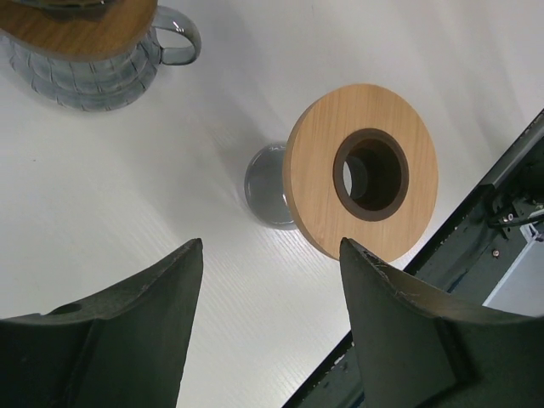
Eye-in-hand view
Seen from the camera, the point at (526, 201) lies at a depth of 49 centimetres.
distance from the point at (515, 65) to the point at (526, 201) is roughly 21 centimetres
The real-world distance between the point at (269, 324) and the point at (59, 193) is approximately 23 centimetres.
